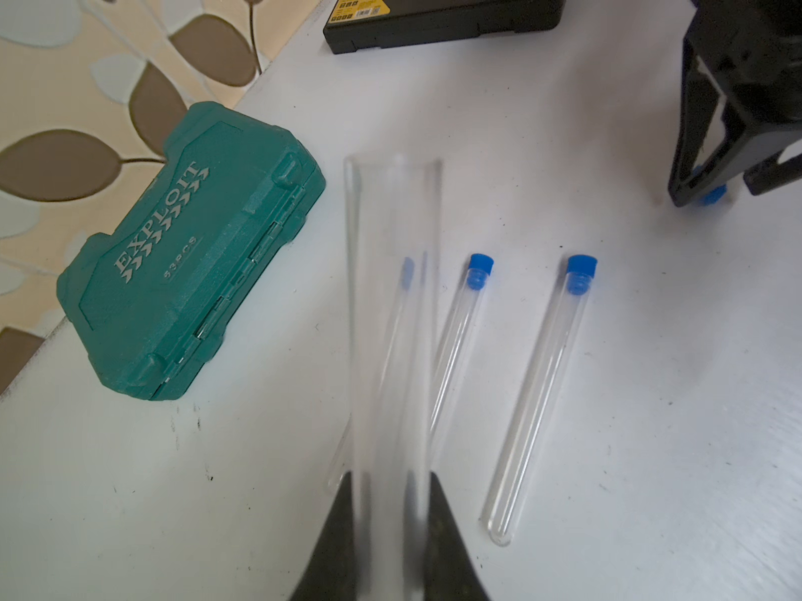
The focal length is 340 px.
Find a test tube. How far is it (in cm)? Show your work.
Position in the image: (547, 366)
Edges: (492, 541), (581, 255)
Size in pixels = √((581 - 492)² + (541 - 255)²) = 300 px
Real size ≈ 16.1 cm
Distance from the camera = focal length × real size / size in pixels = 340 × 16.1 / 300 = 18.2 cm
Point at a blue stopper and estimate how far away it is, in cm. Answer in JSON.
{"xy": [480, 261], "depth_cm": 22.8}
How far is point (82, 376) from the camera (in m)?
0.349
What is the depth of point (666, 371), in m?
0.179
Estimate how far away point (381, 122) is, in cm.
32.1
